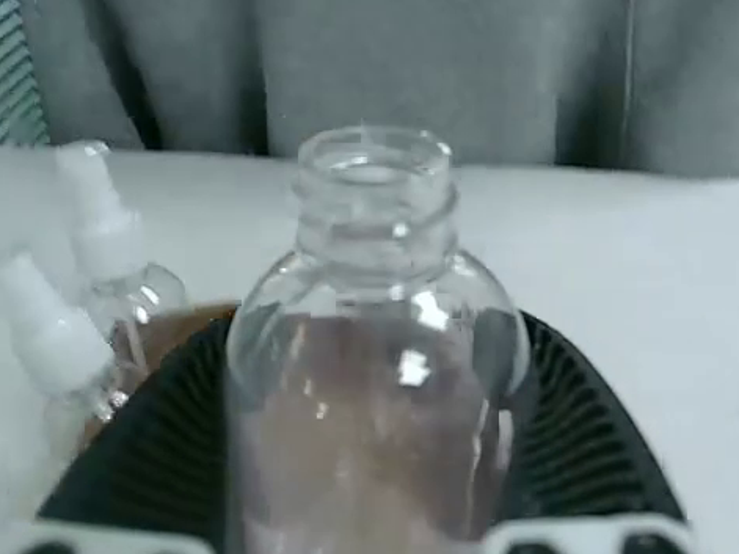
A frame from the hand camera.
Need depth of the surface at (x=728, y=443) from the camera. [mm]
316
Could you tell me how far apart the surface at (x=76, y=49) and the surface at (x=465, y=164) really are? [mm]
276
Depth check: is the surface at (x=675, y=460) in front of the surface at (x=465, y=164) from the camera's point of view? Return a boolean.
True
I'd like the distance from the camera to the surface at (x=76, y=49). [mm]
487
